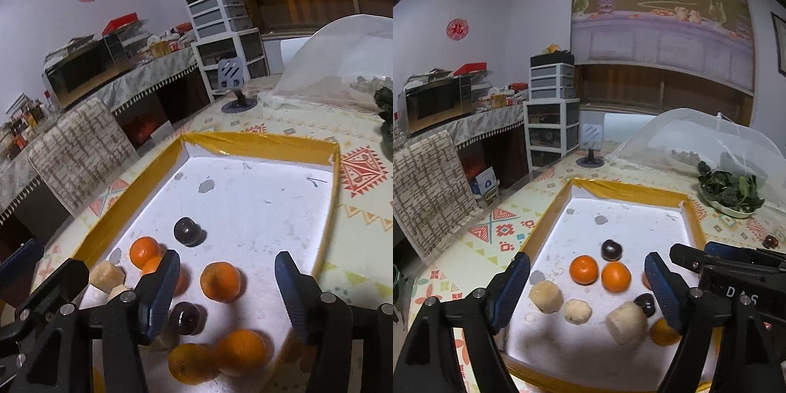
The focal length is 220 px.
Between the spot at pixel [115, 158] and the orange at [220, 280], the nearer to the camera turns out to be the orange at [220, 280].
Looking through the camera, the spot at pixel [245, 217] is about 22.1 cm away.
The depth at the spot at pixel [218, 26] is 106.2 cm.
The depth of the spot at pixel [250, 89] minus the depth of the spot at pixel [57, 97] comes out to -40.2 cm.
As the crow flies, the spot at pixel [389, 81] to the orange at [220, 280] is 53.4 cm.
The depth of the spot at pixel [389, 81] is 28.1 cm.
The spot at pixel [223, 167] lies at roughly 29.4 cm from the camera.
